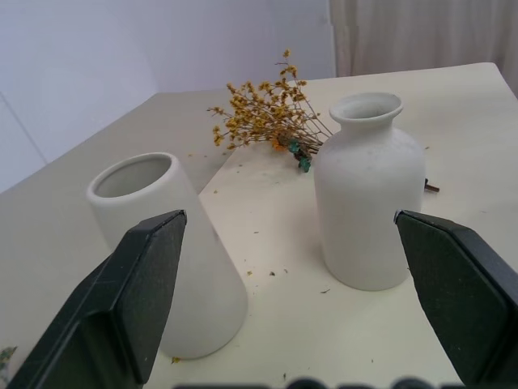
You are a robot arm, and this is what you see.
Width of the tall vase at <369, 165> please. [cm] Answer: 7.3cm.
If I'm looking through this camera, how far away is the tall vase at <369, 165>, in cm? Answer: 20.2cm.
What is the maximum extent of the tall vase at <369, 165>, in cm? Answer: 14.9cm.
